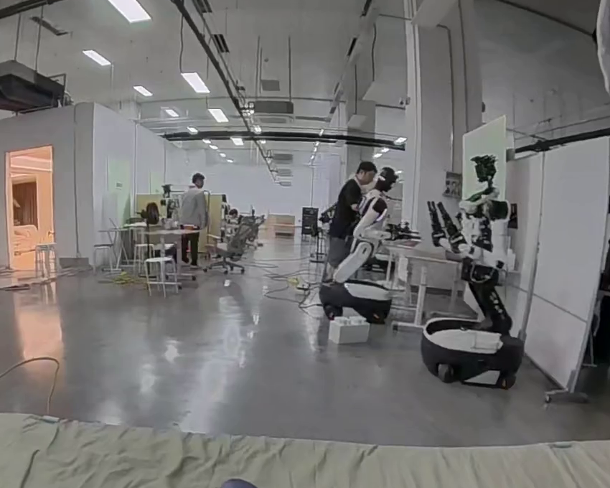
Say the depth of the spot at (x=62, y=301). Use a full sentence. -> The spot at (x=62, y=301) appears at a camera distance of 421 centimetres.
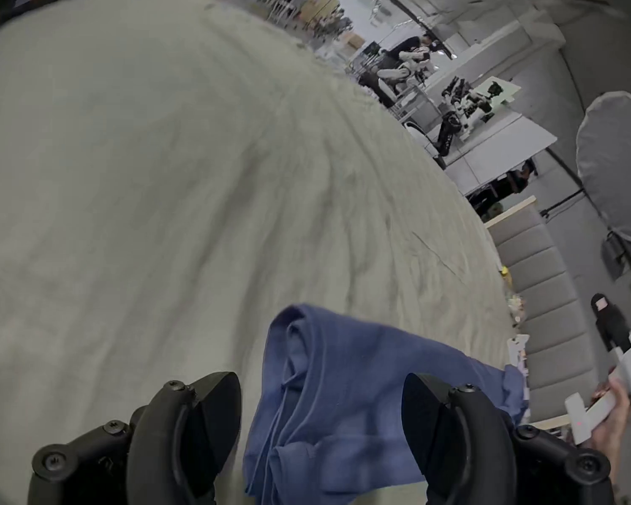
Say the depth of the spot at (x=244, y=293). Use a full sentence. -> The spot at (x=244, y=293) appears at a camera distance of 15 centimetres.
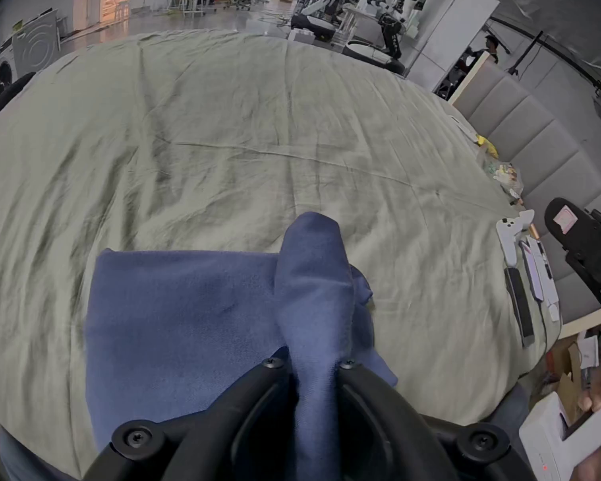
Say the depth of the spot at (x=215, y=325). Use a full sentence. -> The spot at (x=215, y=325) appears at a camera distance of 14 centimetres.
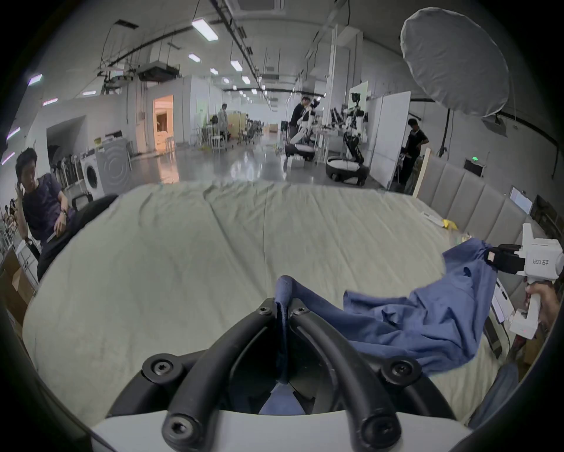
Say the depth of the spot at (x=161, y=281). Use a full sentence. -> The spot at (x=161, y=281) appears at a camera distance of 31 centimetres.
